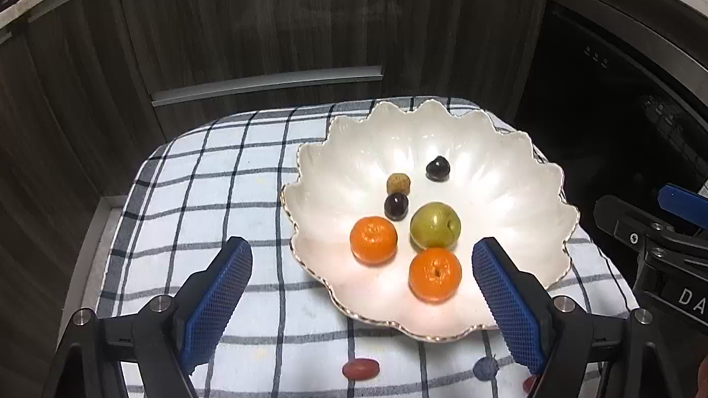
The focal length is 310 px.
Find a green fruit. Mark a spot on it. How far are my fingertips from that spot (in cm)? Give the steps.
Where the fingertips would meet: at (360, 237), depth ≈ 13.1 cm
Green fruit: at (435, 226), depth ≈ 26.8 cm
Forward = object depth - fingertip depth = 26.8 - 13.1 = 13.7 cm
Right of the fingertips ≈ 6.6 cm
Down from the fingertips ≈ 2.8 cm
Distance = sqrt(forward^2 + right^2 + down^2) = sqrt(13.7^2 + 6.6^2 + 2.8^2) = 15.5 cm
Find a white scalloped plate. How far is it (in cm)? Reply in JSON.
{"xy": [508, 167], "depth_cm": 34.1}
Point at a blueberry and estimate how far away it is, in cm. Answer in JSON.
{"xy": [486, 368], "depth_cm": 19.6}
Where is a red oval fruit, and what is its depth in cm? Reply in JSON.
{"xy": [361, 369], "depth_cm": 20.2}
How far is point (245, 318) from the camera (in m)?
0.242
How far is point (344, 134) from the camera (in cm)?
36.0
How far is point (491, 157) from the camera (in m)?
0.357
